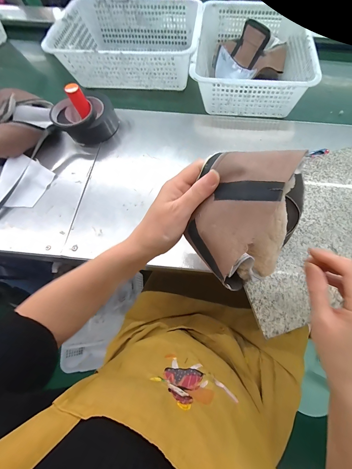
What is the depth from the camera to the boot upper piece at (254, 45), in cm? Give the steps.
Edges: (215, 54), (286, 54)
Physical size across the line of sight ≈ 20.1 cm
Size in the image = 286 − 215 = 71 px
Focal length ≈ 210 px
Distance = focal length × physical size ÷ size in the image = 210 × 20.1 ÷ 71 = 59.5 cm
